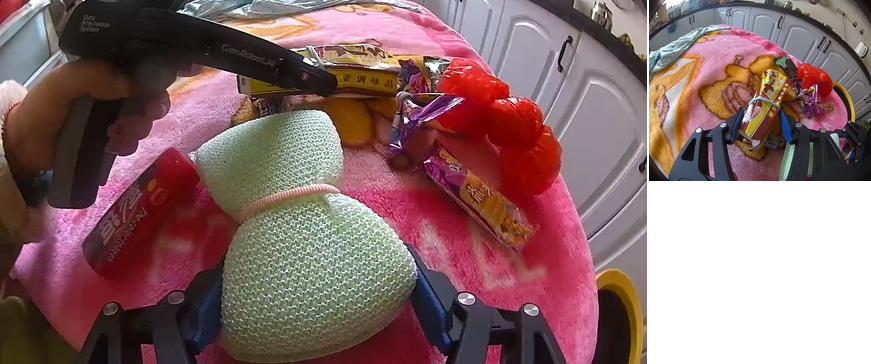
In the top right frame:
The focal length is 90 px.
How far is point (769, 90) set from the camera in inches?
4.53

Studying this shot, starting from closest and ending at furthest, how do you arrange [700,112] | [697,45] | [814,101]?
[700,112], [814,101], [697,45]

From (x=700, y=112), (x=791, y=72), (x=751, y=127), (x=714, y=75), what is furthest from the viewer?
(x=791, y=72)

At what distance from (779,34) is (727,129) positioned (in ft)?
2.765

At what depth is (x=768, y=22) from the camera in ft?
2.108

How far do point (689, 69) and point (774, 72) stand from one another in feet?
0.652

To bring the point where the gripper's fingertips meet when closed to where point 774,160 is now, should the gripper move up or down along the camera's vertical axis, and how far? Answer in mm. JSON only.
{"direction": "down", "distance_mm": 72}

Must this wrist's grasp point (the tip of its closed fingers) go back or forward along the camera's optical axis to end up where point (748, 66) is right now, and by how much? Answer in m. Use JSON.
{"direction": "forward", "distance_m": 0.060}

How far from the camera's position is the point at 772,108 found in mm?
101

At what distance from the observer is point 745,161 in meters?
0.086

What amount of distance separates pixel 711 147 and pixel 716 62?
178 millimetres

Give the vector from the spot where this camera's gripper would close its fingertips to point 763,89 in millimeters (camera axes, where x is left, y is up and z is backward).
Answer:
(-5, 34, 18)

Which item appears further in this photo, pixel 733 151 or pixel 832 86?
pixel 832 86

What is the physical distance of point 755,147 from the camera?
3.31 inches

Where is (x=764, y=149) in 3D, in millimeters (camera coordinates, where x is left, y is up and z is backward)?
(-7, -88, -102)

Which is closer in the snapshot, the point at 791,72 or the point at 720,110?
the point at 720,110

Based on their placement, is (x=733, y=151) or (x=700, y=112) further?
(x=700, y=112)

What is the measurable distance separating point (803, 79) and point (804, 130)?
11.6 centimetres

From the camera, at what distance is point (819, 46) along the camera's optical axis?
0.509 metres

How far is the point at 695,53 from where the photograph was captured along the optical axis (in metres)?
0.193

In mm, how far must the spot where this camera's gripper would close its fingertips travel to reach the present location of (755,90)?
41

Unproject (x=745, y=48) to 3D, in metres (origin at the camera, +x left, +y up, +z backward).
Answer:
(0.042, 0.120, -0.235)

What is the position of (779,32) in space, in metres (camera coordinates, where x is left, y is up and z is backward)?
(-0.185, 0.520, -0.660)

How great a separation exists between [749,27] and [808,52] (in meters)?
0.695

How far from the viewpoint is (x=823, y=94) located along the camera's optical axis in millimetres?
175

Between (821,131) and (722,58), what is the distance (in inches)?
9.27

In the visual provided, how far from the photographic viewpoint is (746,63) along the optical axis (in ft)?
0.642
